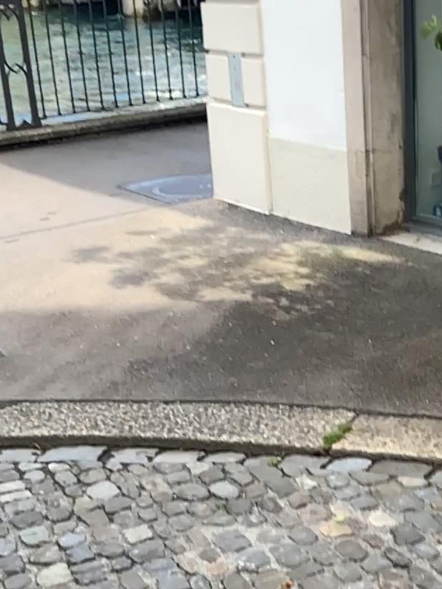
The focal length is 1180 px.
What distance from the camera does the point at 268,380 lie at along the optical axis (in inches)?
176

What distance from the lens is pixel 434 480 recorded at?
3.54 m

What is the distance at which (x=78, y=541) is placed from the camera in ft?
11.3

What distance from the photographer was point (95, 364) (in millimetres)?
4915

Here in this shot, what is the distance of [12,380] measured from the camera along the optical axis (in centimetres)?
483

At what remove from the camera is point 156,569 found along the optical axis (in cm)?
322
